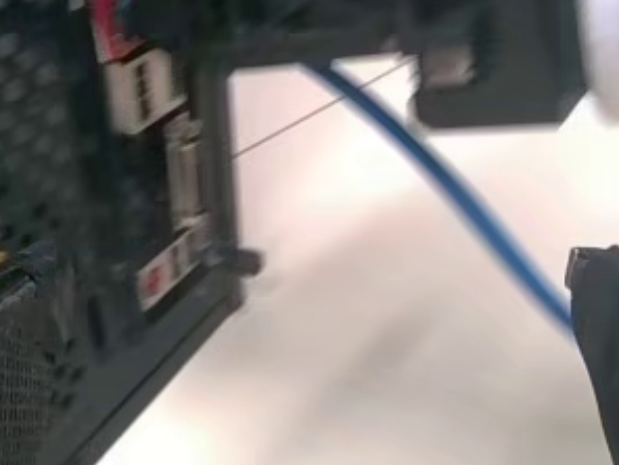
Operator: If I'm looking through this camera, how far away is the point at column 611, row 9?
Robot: about 12.2 centimetres
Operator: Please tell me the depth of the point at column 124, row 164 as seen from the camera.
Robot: about 22.9 centimetres
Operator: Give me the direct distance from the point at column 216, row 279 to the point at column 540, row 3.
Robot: about 18.2 centimetres
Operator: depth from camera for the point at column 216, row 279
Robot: about 28.9 centimetres
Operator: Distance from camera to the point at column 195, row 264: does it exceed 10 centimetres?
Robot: yep
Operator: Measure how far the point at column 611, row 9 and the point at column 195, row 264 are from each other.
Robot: about 18.0 centimetres
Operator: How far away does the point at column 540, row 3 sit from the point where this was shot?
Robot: about 12.8 centimetres
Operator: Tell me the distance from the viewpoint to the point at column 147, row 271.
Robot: about 25.1 centimetres
